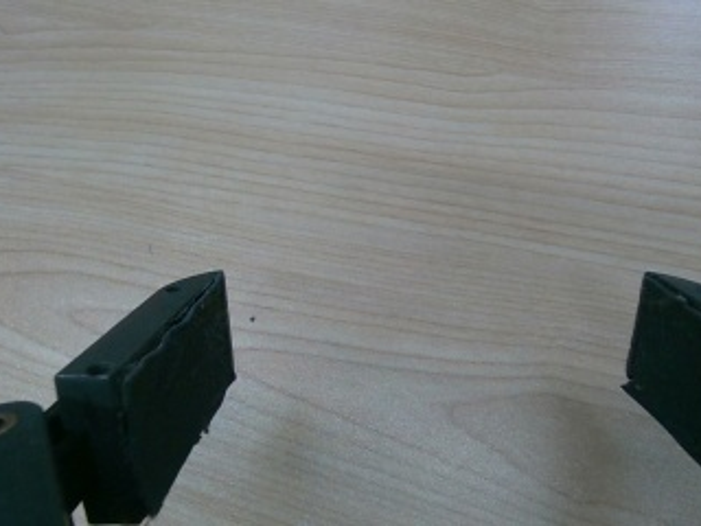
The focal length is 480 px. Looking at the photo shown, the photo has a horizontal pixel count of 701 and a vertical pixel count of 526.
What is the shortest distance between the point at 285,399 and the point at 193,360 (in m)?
0.043

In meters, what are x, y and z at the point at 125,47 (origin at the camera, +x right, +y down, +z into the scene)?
(-0.096, -0.093, 0.211)

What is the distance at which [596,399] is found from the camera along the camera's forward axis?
0.358ft

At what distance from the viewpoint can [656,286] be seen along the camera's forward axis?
0.266 feet

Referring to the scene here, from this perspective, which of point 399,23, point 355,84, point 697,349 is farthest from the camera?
point 399,23

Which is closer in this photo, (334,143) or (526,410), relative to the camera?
(526,410)

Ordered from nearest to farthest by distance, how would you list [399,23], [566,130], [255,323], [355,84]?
[255,323] < [566,130] < [355,84] < [399,23]

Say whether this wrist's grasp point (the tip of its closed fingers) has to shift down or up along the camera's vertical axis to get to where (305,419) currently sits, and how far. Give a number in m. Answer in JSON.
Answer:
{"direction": "down", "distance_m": 0.029}

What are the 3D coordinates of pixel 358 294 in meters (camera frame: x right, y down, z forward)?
(0.002, 0.009, 0.132)

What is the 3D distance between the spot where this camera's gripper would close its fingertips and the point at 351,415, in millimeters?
33

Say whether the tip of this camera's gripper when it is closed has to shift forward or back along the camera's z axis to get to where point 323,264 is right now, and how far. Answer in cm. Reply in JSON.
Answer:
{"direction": "forward", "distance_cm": 2.7}

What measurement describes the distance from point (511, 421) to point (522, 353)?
1.8 centimetres

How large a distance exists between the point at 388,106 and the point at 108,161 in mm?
101

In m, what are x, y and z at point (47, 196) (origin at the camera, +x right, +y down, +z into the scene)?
(-0.100, -0.022, 0.165)

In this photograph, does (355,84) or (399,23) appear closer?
(355,84)

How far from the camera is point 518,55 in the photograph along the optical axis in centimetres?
18.3

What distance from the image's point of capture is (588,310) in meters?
0.122

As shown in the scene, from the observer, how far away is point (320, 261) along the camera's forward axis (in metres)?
0.139

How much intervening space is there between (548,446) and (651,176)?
9.4cm

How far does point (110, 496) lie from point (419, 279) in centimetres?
8.9

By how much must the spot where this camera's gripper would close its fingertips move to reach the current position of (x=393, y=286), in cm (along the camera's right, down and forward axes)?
(-0.5, -0.2, 2.1)

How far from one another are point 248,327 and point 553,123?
0.122 metres

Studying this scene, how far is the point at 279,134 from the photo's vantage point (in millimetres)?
171

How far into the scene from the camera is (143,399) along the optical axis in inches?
2.59

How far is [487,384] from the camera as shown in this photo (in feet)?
0.375

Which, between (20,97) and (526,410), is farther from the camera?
(20,97)

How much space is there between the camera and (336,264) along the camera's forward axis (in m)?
0.138
